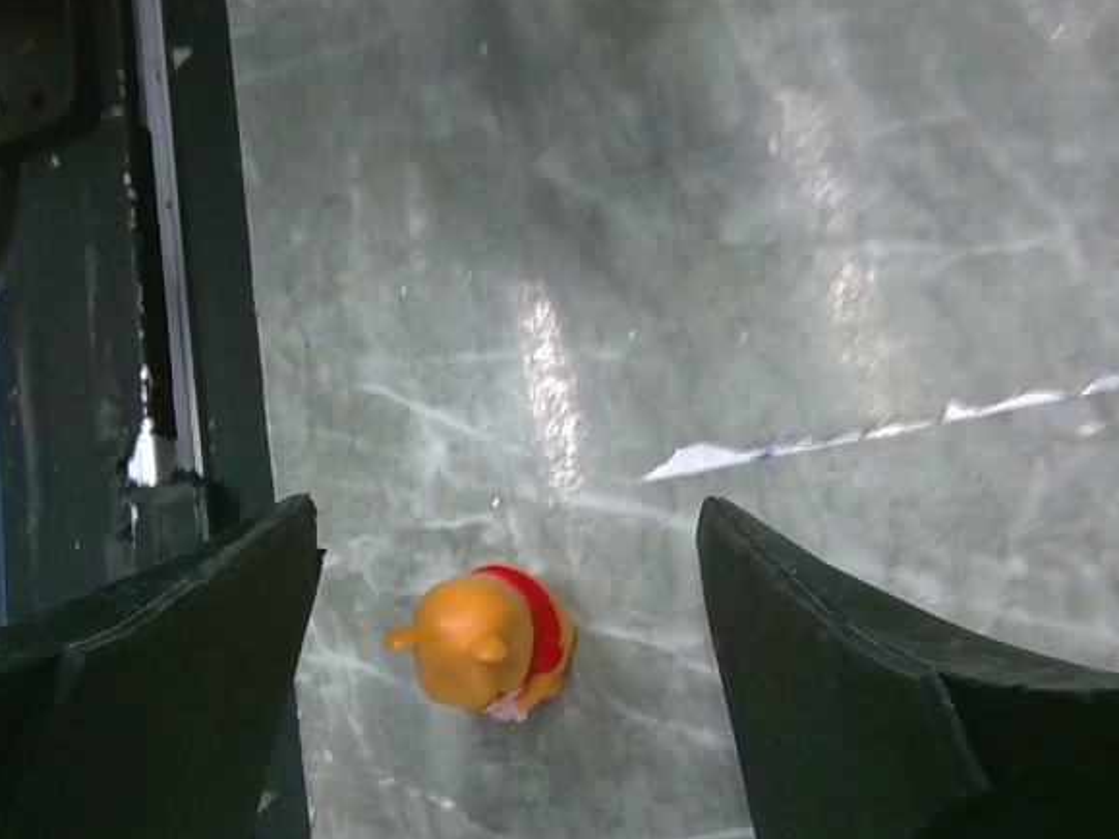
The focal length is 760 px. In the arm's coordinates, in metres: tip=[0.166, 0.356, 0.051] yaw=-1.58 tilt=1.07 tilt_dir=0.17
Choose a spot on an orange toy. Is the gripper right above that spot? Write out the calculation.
Orange toy: at (489, 633)
Where the gripper would land: (559, 522)
Offset right in the image ≈ -0.002 m
Offset up in the image ≈ -0.022 m
Image right, in the arm's axes = (cos(yaw), sin(yaw)) = (cos(-1.58), sin(-1.58)) = (-0.009, -1.000)
Image up, in the arm's axes = (-sin(yaw), cos(yaw)) = (1.000, -0.009)
Move = offset right × image right + offset up × image up = -0.002 × (-0.009, -1.000) + (-0.022) × (1.000, -0.009) = (-0.022, 0.002) m
Goal = tip + move = (0.166, 0.356) + (-0.022, 0.002) = (0.144, 0.358) m
Distance to move = √((-0.022)² + 0.002²) = 0.022 m
Lined up (within 0.02 m)? 0.022 ≥ 0.02, so no
